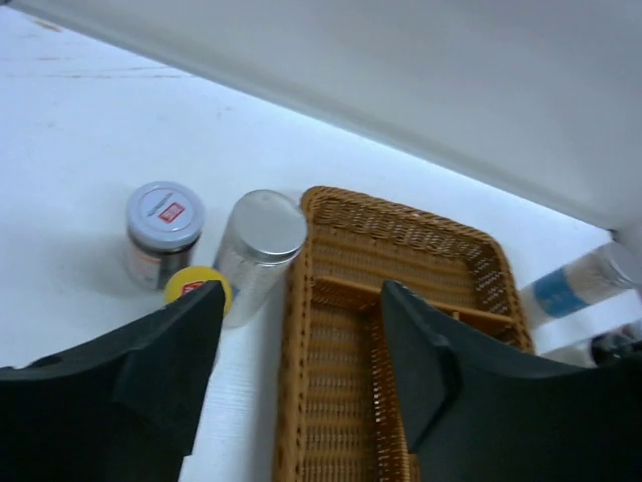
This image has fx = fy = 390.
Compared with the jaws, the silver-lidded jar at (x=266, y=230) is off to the left.
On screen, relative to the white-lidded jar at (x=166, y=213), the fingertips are lower.
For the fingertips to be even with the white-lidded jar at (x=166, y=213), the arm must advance 14.0 cm.
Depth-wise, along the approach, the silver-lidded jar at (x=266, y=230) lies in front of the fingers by 10.7 cm.
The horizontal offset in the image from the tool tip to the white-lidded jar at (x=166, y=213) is 11.5 cm to the left.
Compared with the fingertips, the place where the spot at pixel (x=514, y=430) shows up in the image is lower.
